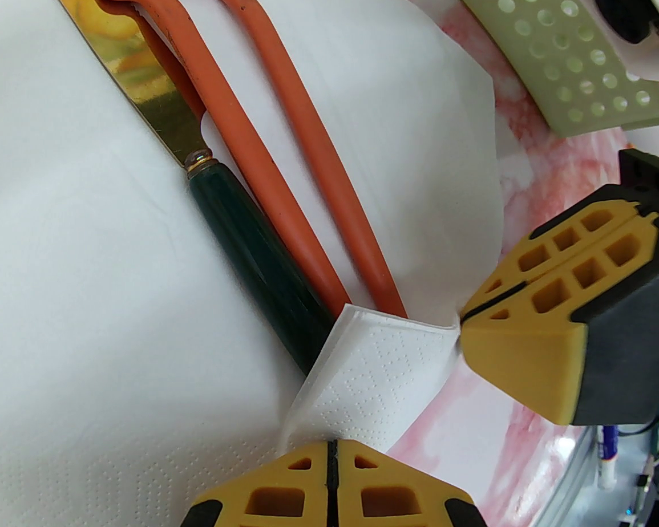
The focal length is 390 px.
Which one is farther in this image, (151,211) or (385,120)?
(385,120)

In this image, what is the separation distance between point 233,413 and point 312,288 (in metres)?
0.035

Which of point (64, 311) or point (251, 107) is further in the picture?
point (251, 107)

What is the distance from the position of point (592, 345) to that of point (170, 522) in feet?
0.343

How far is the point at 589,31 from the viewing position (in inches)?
5.06

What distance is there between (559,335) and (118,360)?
92 millimetres

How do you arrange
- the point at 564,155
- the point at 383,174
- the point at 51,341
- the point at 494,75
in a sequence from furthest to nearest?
the point at 564,155
the point at 494,75
the point at 383,174
the point at 51,341

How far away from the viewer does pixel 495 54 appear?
16.7 cm

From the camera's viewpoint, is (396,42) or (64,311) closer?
(64,311)

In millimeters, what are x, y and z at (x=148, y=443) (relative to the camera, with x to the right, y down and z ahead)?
(-39, 39, 69)

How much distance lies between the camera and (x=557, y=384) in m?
0.075

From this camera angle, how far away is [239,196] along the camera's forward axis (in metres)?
0.080

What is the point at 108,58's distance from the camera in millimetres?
67

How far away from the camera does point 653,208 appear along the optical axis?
0.229ft

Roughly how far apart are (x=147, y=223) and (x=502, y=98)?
0.168 metres

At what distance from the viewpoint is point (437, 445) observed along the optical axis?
118 millimetres

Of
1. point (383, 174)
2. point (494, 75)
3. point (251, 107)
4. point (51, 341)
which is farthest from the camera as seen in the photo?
point (494, 75)

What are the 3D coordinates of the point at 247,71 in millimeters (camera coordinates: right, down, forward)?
(-21, -50, 89)

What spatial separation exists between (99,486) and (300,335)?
0.198 feet

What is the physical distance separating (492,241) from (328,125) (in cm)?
8.1

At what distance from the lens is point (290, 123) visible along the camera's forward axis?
95 millimetres

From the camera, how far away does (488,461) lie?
13.6 centimetres

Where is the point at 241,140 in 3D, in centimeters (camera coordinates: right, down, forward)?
(-2.0, -2.8, 8.3)
